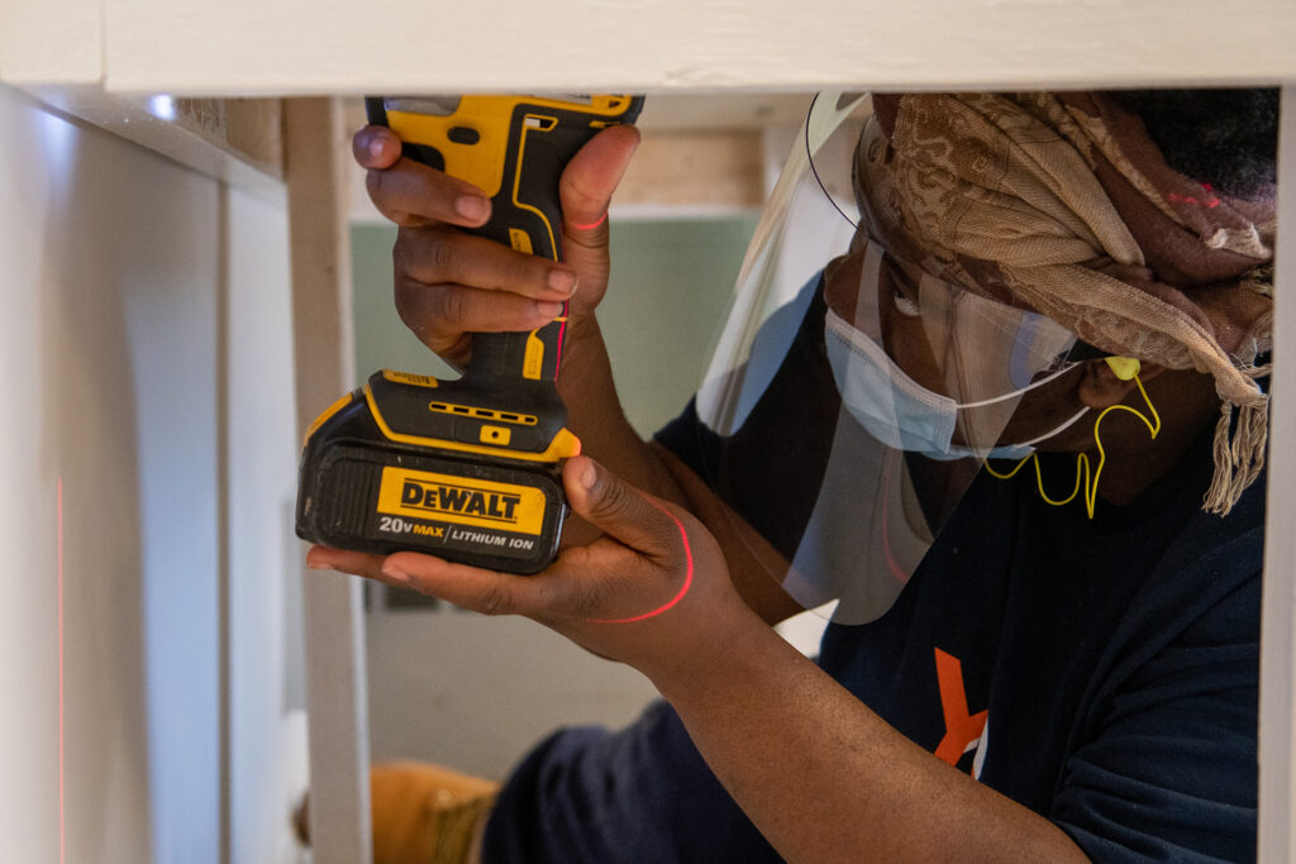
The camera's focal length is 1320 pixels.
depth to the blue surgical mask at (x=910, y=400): 67 cm.
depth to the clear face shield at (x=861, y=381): 69 cm.
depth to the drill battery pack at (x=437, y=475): 52 cm.
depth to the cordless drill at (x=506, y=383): 57 cm.
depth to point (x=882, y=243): 64 cm.
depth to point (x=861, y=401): 70 cm.
